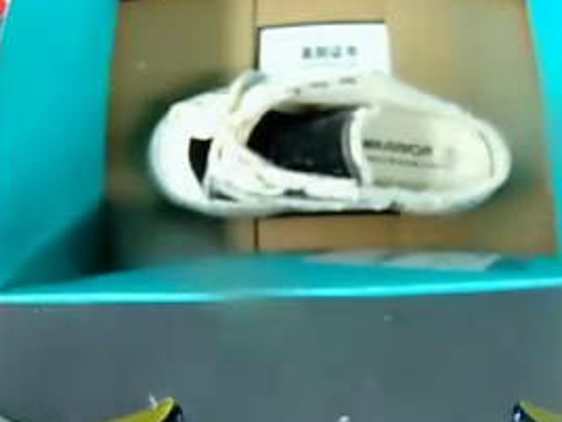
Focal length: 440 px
Input: The shoebox located at <38, 97> — depth?
1: 277 millimeters 2: 196 millimeters
Output: 1: 277 millimeters
Input: the depth at pixel <481, 299>?
1: 648 millimeters 2: 323 millimeters
Output: 2: 323 millimeters
Input: how much further is pixel <514, 15> than pixel <51, 278> from the cam
1: 46 millimeters 2: 70 millimeters 3: 30 millimeters 4: 20 millimeters
Output: 1: 46 millimeters
Input: Determine whether pixel <477, 135> is located at a distance greater than 210 millimeters from the camera.
1: Yes 2: No
Output: 1: Yes
Input: Could you check if pixel <13, 124> is closer to the camera than 100 millimeters?
1: No 2: Yes
Output: 1: No
Input: Looking at this photo, is pixel <479, 183> or pixel <338, 221> farther from where the picture was taken?
1: pixel <479, 183> 2: pixel <338, 221>
Output: 2: pixel <338, 221>
